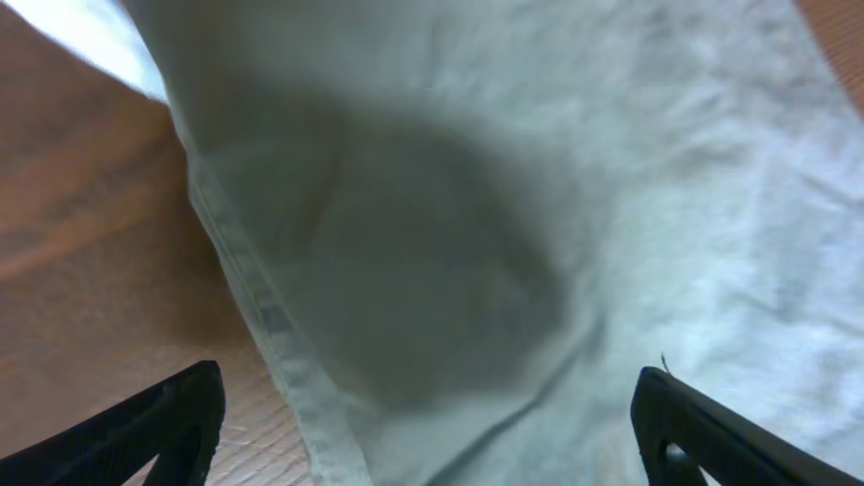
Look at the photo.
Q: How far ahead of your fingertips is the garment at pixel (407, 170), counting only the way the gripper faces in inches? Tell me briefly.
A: 3.0 inches ahead.
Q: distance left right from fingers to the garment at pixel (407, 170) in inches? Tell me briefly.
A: Around 0.3 inches to the left.
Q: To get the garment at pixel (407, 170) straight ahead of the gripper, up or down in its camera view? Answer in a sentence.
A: The gripper should go up.
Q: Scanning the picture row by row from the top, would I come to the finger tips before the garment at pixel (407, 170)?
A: No.
